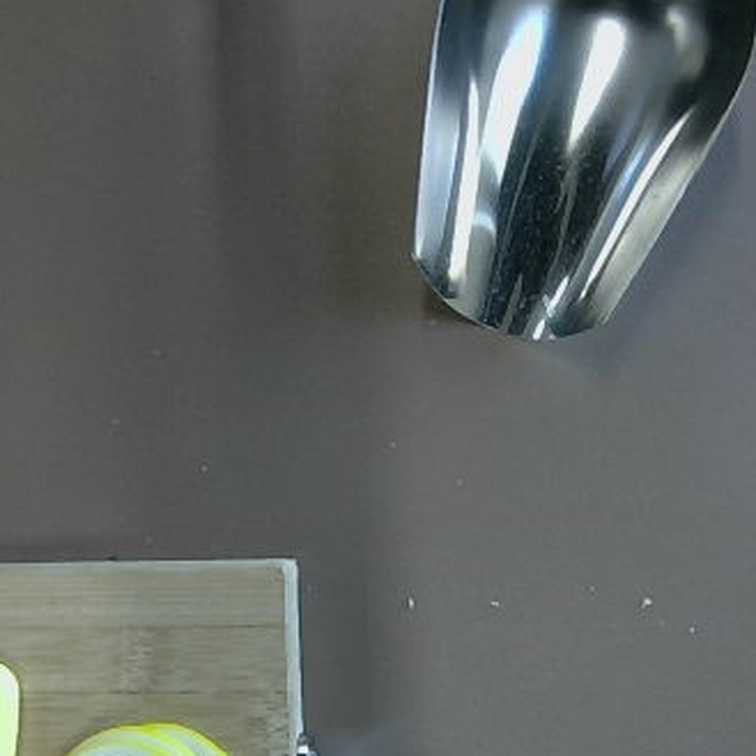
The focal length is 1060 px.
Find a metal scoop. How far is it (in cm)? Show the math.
Position in the image: (582, 97)
Endpoints: (431, 71), (722, 126)
Size in pixels = √((722 - 431)² + (126 - 71)²) = 296 px
Actual size ≈ 9.2 cm
Depth = focal length × actual size / size in pixels = 1060 × 9.2 / 296 = 32.9 cm
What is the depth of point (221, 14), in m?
0.374
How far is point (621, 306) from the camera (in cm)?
36.3
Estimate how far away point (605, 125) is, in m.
0.338
